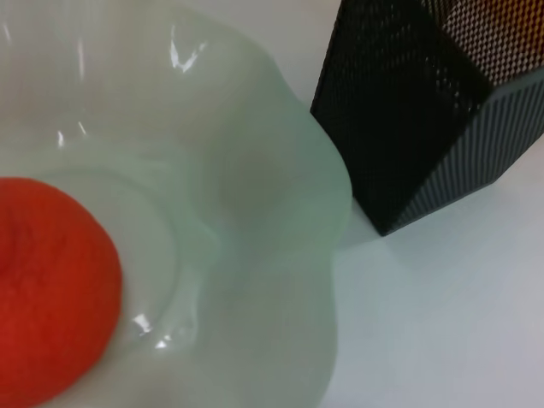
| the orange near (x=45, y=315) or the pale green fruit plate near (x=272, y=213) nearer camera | the orange |
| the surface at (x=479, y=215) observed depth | 26.3 centimetres |
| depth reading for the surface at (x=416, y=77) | 17.5 centimetres |
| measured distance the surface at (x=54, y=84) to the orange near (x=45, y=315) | 12.2 centimetres |
